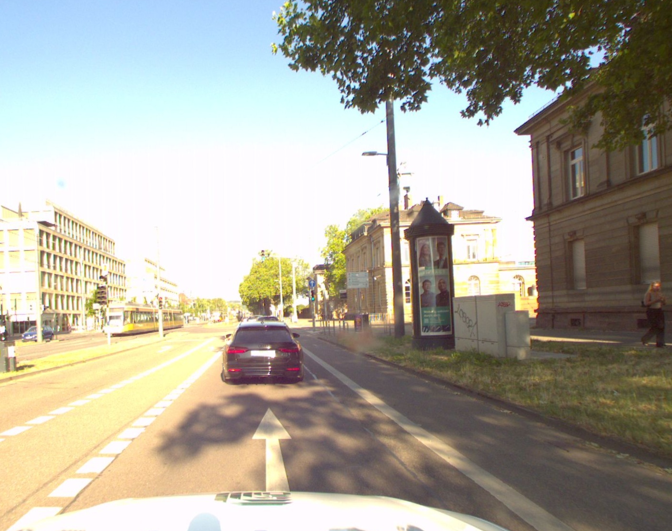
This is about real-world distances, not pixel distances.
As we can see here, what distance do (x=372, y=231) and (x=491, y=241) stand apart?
12257 millimetres

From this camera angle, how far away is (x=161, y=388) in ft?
30.1

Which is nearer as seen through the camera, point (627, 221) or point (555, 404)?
point (555, 404)

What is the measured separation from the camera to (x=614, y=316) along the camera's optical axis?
20.2m

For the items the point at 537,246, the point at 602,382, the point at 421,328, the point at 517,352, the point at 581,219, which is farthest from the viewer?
the point at 537,246

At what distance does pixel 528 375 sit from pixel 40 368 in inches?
487

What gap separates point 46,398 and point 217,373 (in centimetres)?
461

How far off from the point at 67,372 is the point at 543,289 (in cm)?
2139

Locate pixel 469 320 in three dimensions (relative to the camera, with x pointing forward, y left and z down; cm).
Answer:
(1417, -359, 161)

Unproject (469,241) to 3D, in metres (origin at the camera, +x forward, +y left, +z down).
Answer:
(57.56, -14.20, -2.40)

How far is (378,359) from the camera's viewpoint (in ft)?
49.2

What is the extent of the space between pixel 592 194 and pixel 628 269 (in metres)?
3.32

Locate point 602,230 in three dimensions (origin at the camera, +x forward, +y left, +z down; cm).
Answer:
(2094, -1004, -120)

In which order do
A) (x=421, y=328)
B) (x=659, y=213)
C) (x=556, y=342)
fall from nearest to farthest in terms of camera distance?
(x=556, y=342)
(x=421, y=328)
(x=659, y=213)

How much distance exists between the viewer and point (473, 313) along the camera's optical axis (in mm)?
13971

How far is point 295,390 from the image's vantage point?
927 centimetres

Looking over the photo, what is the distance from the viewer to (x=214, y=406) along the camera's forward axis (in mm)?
7360

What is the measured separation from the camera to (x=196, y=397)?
8.21m

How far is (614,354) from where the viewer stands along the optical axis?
11676 mm

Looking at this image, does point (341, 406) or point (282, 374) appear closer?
point (341, 406)

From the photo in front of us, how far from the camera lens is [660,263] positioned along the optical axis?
738 inches

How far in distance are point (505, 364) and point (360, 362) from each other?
436 centimetres

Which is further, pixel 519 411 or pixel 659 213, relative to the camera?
pixel 659 213
